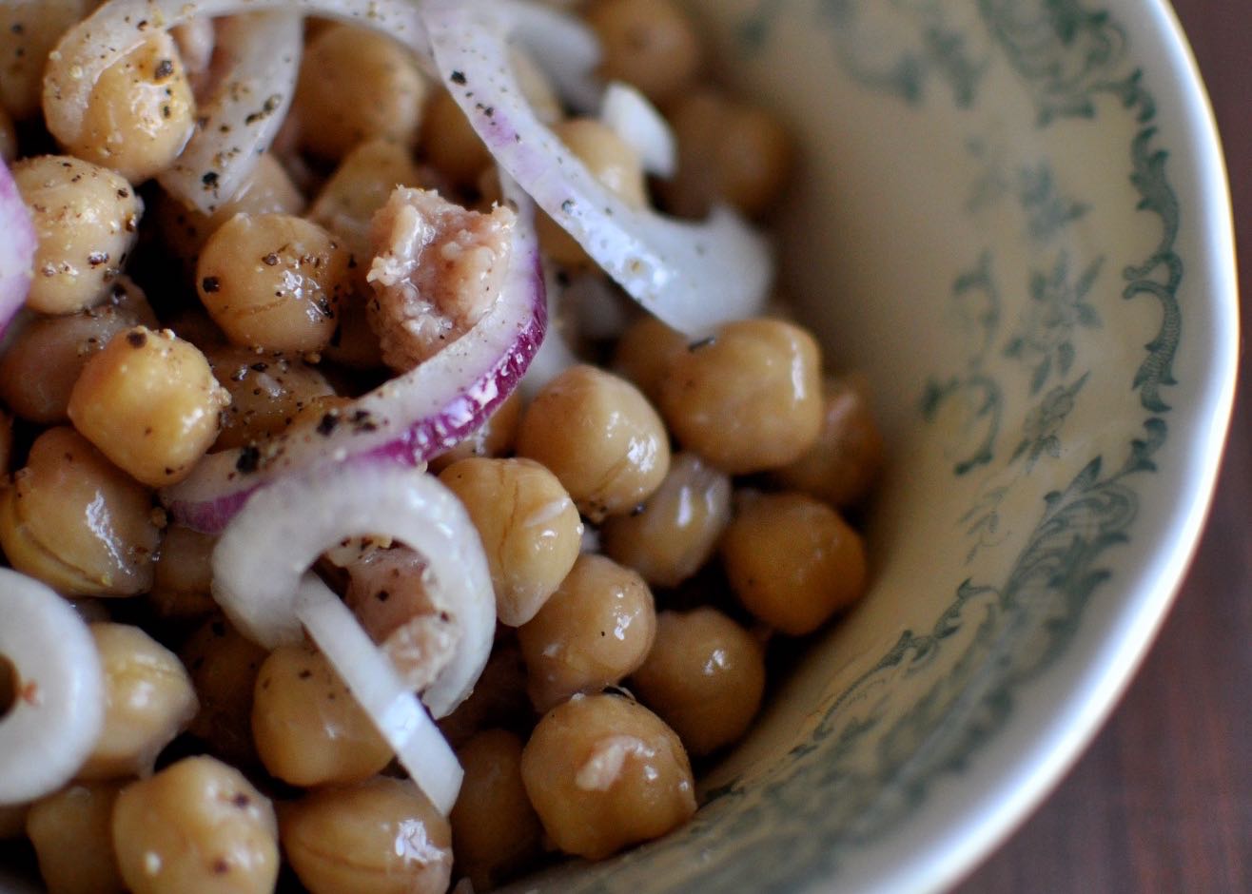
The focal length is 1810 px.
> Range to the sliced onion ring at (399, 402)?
about 126 mm
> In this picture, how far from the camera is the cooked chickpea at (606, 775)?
about 126 mm
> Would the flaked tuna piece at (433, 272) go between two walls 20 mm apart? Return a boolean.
true
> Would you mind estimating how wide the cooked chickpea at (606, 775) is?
about 12 mm
